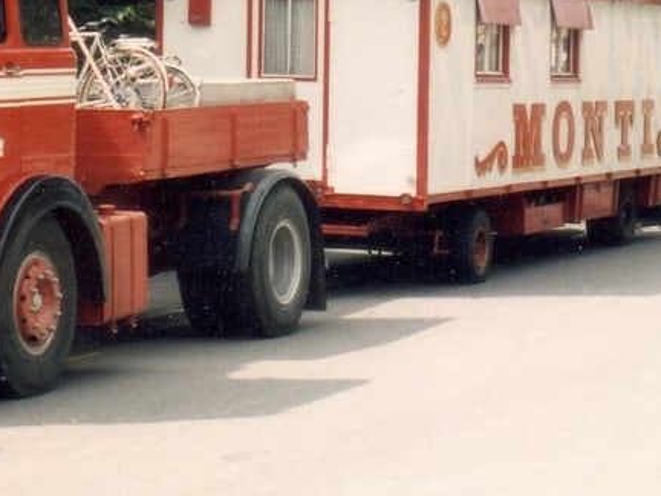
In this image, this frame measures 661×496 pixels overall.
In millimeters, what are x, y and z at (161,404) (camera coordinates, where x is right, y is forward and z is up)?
(-902, 11450, -836)

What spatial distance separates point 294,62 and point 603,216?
568cm

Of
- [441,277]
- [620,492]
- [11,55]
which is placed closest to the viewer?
[620,492]

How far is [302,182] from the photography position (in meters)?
15.1

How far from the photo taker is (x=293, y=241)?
1496 centimetres

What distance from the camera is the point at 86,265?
12115mm

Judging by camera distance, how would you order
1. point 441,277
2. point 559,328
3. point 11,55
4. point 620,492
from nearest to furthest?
point 620,492 < point 11,55 < point 559,328 < point 441,277

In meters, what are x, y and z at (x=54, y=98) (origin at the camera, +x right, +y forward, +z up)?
(-1.53, 11.80, 0.83)

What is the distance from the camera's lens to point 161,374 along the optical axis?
502 inches

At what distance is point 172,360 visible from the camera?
13.4 metres

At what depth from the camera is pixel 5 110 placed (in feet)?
36.8

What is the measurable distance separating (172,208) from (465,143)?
4.43 meters

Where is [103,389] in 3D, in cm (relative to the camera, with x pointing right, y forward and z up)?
(-128, 1205, -80)

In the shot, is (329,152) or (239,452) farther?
(329,152)

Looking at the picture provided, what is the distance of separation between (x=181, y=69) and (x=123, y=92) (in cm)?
48

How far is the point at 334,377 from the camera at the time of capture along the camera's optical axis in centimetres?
1254

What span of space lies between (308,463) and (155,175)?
151 inches

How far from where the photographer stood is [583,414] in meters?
11.0

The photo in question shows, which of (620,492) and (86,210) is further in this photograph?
(86,210)

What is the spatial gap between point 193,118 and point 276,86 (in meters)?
1.69

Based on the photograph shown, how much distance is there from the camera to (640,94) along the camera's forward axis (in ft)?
74.8

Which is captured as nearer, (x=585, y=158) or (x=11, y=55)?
(x=11, y=55)

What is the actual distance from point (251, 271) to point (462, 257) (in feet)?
15.2
